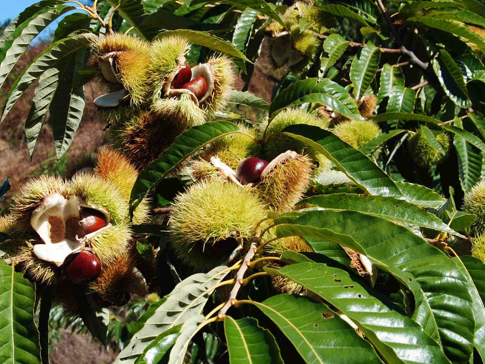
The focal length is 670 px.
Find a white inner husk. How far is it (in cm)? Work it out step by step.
Location: (62, 228)
Edge pixels: (36, 256), (86, 201)
Size in pixels = √((86 − 36)² + (256 − 201)²) = 74 px
Physical size ≈ 4.9 cm
Distance = focal length × physical size ÷ size in pixels = 670 × 4.9 ÷ 74 = 44.4 cm
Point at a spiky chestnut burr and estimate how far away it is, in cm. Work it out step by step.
Location: (213, 222)
Edge pixels: (173, 250), (252, 192)
Size in pixels = √((252 − 173)² + (250 − 192)²) = 98 px
Physical size ≈ 6.0 cm
Distance = focal length × physical size ÷ size in pixels = 670 × 6.0 ÷ 98 = 41.0 cm
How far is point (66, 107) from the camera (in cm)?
54.6
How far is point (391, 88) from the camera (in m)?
0.674
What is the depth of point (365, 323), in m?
0.322
